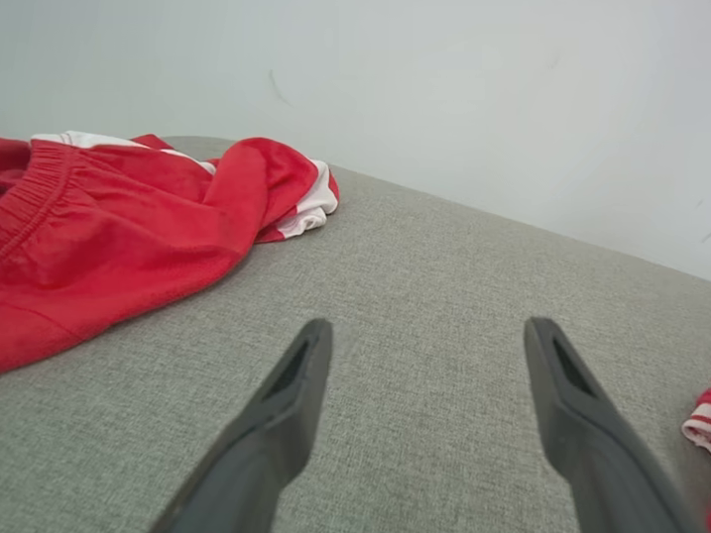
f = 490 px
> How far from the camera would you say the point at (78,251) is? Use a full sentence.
Along the camera's viewing axis, the point at (78,251) is 0.220 m out.
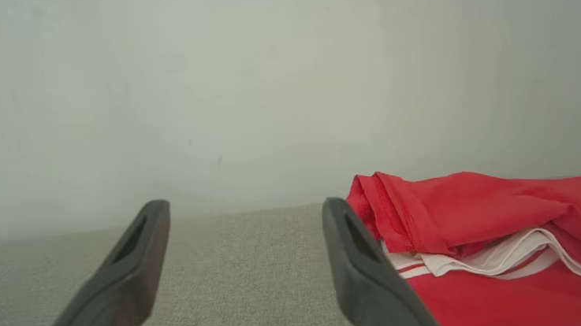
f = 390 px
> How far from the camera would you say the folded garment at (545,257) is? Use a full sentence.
Along the camera's viewing axis, the folded garment at (545,257) is 0.239 m out.
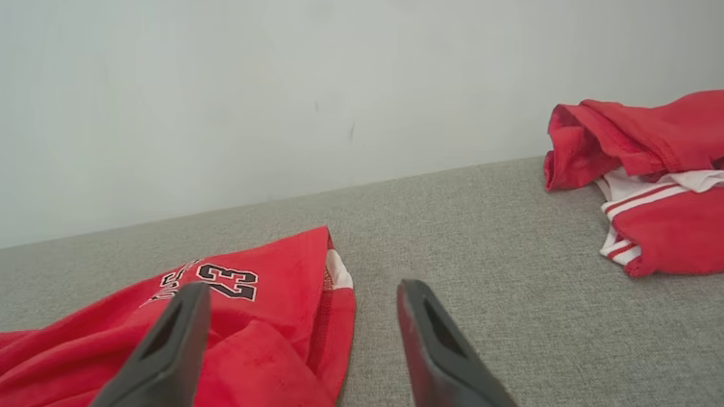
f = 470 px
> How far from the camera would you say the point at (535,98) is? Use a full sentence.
Along the camera's viewing axis, the point at (535,98) is 0.504 m out.
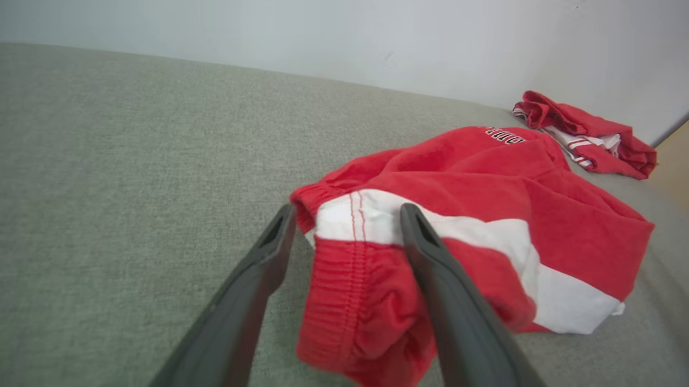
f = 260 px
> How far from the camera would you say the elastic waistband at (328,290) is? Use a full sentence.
Along the camera's viewing axis, the elastic waistband at (328,290) is 0.087 m out.
